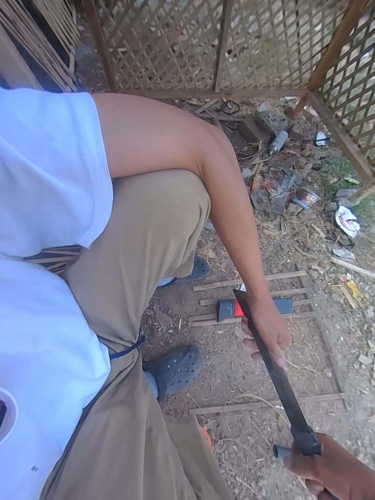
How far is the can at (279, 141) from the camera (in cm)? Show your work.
Opposite edges: (286, 131), (269, 155)
True size ≈ 17.9 cm
Size in the image = √((286 − 269)² + (155 − 131)²) = 29 px
Focal length ≈ 170 px
Depth = focal length × true size ÷ size in the image = 170 × 17.9 ÷ 29 = 104.9 cm
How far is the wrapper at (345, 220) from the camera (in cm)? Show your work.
Opposite edges: (336, 211), (358, 232)
True size ≈ 15.2 cm
Size in the image = √((358 − 336)² + (232 − 211)²) = 30 px
Depth = focal length × true size ÷ size in the image = 170 × 15.2 ÷ 30 = 86.1 cm
